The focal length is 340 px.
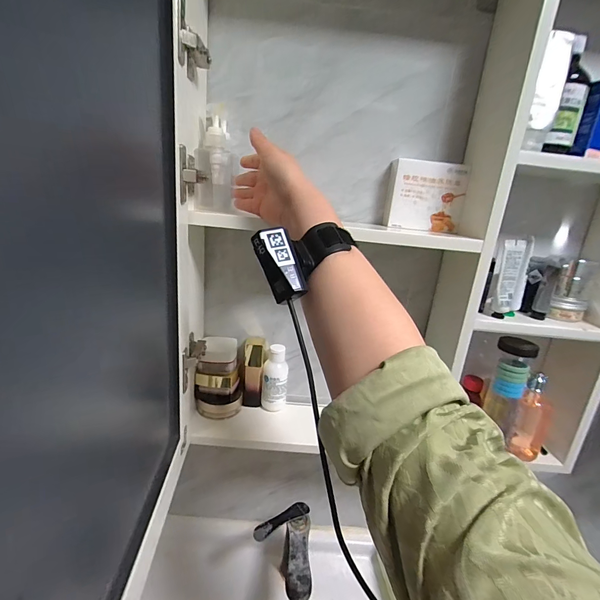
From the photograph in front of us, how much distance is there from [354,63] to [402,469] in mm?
527

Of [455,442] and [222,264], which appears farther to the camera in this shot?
[222,264]

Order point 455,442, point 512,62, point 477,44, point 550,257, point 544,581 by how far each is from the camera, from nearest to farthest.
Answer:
1. point 544,581
2. point 455,442
3. point 512,62
4. point 477,44
5. point 550,257

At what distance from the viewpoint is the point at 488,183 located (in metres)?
0.438

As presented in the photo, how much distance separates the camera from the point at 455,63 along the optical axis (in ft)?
1.590

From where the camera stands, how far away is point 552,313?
0.509 meters

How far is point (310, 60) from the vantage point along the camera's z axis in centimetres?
48.7

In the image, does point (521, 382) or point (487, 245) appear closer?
point (487, 245)

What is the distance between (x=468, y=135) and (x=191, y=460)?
30.62 inches

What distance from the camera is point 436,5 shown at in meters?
0.466

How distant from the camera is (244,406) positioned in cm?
60.4

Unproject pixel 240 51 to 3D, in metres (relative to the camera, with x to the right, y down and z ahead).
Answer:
(-0.083, -0.347, 0.472)

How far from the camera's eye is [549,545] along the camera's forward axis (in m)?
0.171

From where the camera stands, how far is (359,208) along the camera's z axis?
1.748 feet

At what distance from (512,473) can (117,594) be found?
12.72 inches

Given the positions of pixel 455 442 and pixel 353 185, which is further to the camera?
pixel 353 185

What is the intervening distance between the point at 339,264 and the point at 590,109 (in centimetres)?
43.5

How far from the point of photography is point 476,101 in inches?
19.12

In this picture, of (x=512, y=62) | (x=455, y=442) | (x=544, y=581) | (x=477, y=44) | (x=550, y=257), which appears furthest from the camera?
(x=550, y=257)

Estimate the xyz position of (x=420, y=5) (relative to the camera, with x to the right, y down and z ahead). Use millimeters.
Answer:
(167, -406, 467)

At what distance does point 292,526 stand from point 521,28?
799 mm

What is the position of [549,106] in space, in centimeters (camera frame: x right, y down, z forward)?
(30.4, -23.5, 41.2)

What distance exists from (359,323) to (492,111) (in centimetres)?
37.5
